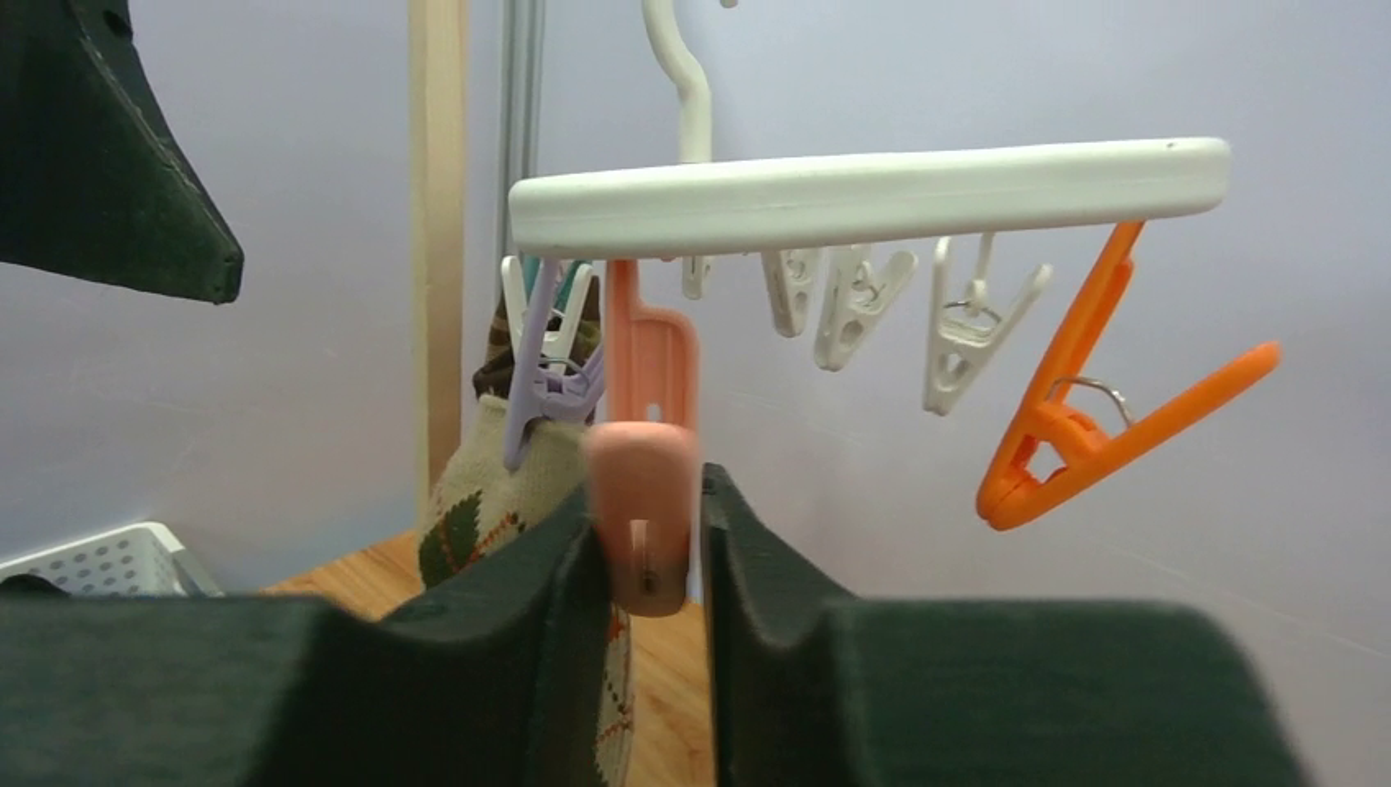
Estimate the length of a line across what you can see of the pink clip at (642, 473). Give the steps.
Physical size ≈ 5.0 cm
Endpoints: (642, 304), (642, 614)
Apparent size = 614 - 304 = 310 px
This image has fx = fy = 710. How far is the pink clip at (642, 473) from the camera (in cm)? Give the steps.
Distance from the camera = focal length × physical size / apparent size = 710 × 5.0 / 310 = 11.5 cm
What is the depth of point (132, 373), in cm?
58.8
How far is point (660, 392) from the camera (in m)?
0.12
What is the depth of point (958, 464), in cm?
56.8
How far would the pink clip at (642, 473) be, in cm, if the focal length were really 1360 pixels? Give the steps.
Distance from the camera = focal length × physical size / apparent size = 1360 × 5.0 / 310 = 21.9 cm
